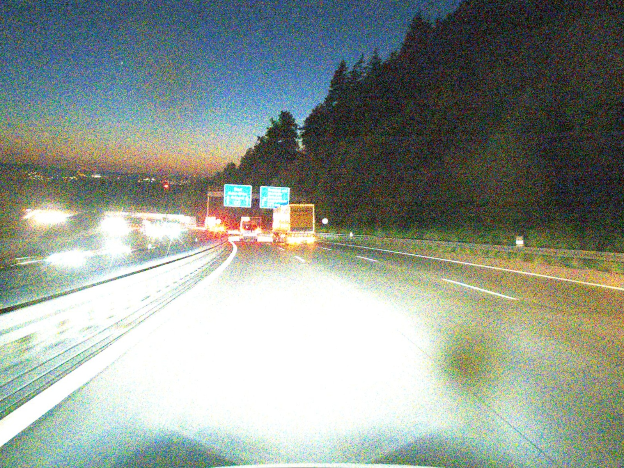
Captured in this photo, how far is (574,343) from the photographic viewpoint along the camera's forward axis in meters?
8.87

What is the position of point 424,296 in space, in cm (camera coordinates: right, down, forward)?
(269, 143, 1513)

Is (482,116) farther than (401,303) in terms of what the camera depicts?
Yes

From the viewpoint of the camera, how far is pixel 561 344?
8.75m

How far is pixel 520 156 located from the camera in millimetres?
39818

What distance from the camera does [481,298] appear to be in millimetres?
14725

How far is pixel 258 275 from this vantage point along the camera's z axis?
71.9 ft

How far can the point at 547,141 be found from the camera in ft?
130

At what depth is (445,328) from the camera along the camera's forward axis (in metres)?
10.2

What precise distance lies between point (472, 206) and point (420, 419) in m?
43.2

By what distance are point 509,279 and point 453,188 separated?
33016mm

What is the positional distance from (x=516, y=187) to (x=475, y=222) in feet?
26.0

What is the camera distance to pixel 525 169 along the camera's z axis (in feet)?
126

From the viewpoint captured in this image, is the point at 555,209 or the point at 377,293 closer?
the point at 377,293

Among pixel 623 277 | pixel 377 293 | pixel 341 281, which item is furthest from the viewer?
pixel 623 277

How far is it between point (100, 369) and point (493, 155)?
132 ft

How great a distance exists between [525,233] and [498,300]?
25383mm

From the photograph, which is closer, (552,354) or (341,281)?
(552,354)

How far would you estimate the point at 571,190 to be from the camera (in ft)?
107

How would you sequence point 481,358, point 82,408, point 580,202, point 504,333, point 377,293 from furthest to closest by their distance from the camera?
point 580,202, point 377,293, point 504,333, point 481,358, point 82,408

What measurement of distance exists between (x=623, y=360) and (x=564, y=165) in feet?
96.5

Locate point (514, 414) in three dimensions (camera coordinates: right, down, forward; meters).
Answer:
(1.73, 1.48, 5.44)

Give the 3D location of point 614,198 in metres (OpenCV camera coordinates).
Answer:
(13.88, -1.55, 29.14)
